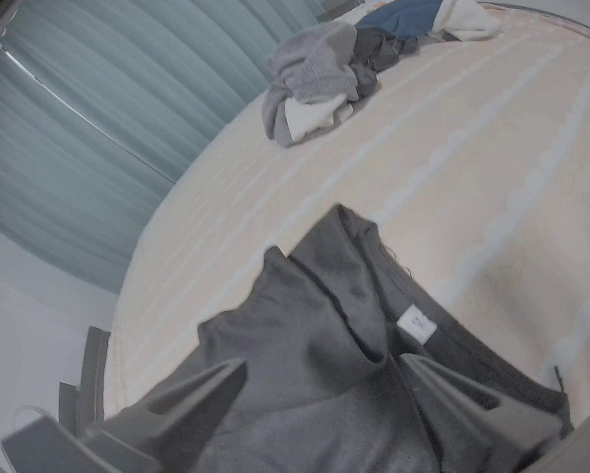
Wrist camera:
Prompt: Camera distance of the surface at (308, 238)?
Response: 163 millimetres

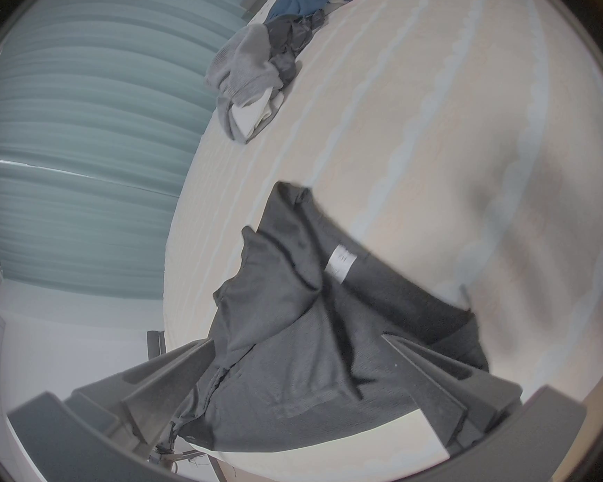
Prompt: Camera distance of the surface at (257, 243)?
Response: 195 millimetres

